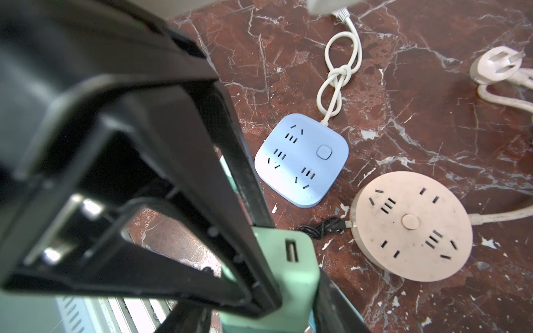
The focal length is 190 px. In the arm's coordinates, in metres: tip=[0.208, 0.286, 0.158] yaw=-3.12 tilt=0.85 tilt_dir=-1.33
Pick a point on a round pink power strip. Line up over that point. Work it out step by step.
Round pink power strip: pixel (411, 229)
Going straight down, the gripper lands at: (257, 275)
Error right in the image ≈ 0.128 m
Error up in the image ≈ 0.025 m
Image right, in the arm's axes = (cos(yaw), sin(yaw)) = (cos(-3.12), sin(-3.12)) = (-1.000, -0.022)
Image up, in the arm's axes = (-sin(yaw), cos(yaw)) = (0.022, -1.000)
Move = error right * image right + error up * image up = 0.128 * (-1.000, -0.022) + 0.025 * (0.022, -1.000) = (-0.127, -0.028) m
Target = tip + move = (0.208, 0.286) + (-0.127, -0.028) = (0.081, 0.258) m
Length of the move = sqrt((-0.127)^2 + (-0.028)^2) = 0.130 m
Lined up already (within 0.02 m)? 0.130 >= 0.02, so no
